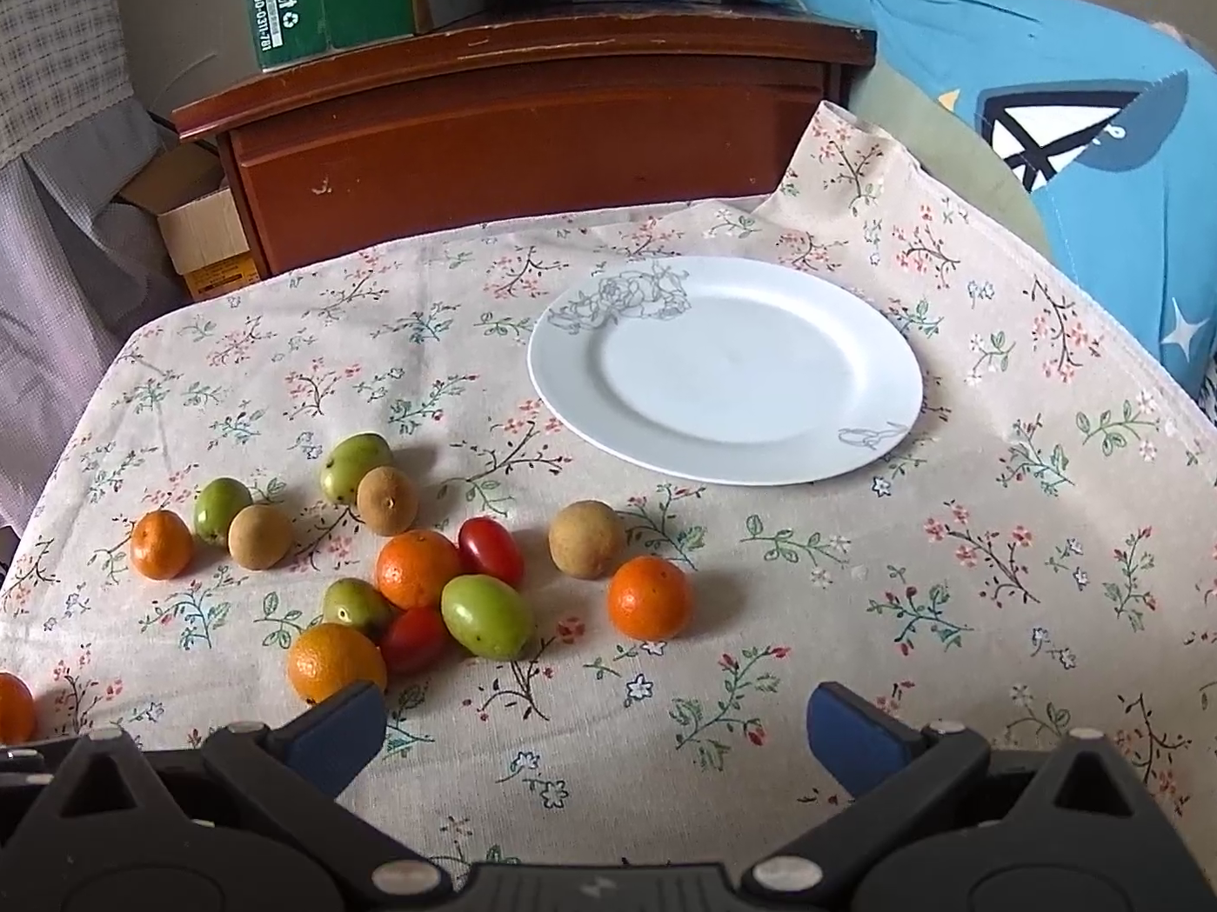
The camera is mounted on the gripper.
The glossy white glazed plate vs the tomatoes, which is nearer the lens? The tomatoes.
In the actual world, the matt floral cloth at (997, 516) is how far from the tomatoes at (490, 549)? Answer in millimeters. 226 mm.
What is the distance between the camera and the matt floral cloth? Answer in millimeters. 258 mm.
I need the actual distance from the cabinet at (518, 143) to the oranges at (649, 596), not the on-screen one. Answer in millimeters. 352 mm.
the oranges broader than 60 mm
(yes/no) No.
